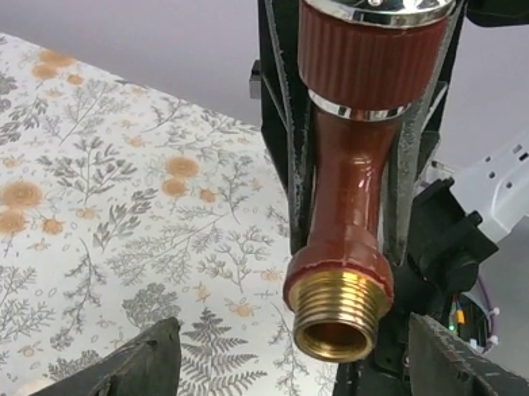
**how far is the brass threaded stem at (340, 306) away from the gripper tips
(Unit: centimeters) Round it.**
3 centimeters

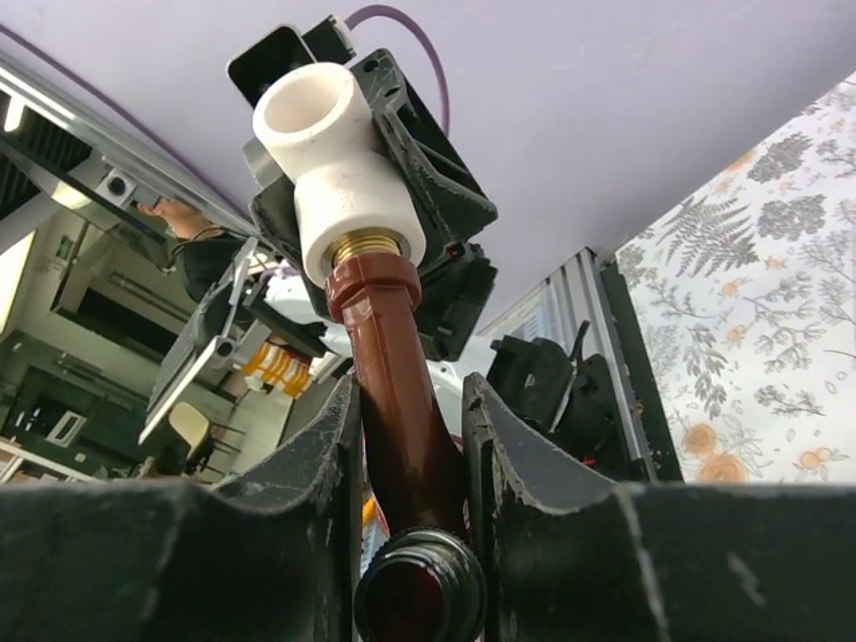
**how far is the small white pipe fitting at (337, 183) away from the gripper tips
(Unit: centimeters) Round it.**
7 centimeters

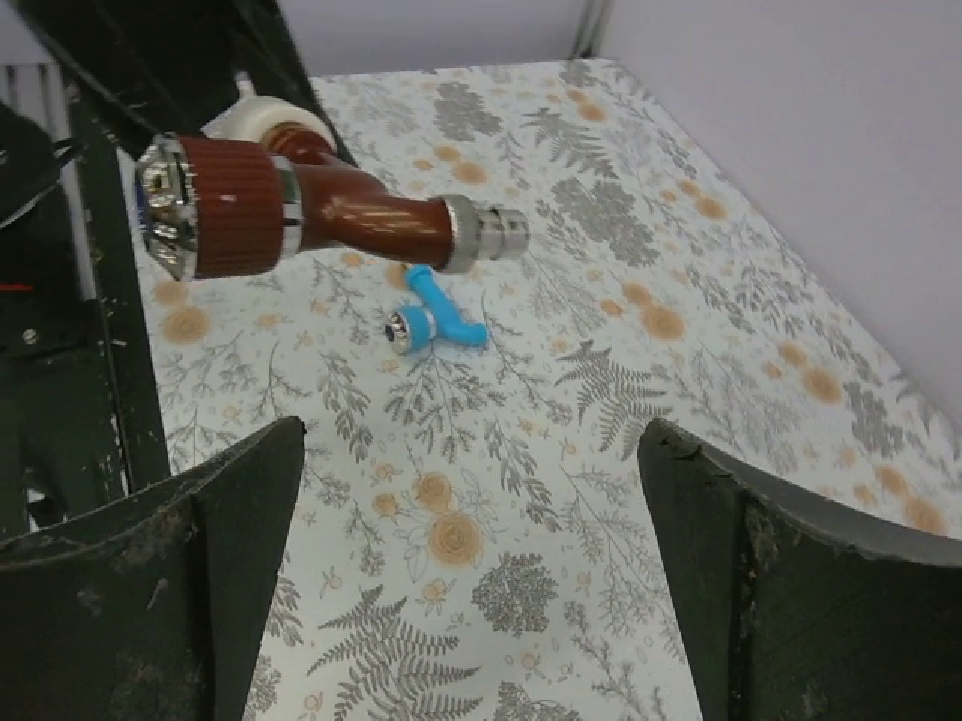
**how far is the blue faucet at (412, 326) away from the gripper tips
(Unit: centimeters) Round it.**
36 centimeters

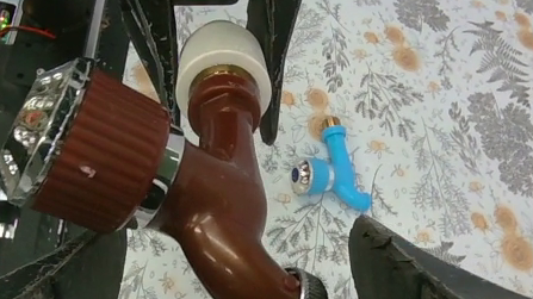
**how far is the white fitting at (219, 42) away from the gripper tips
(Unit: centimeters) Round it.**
8 centimeters

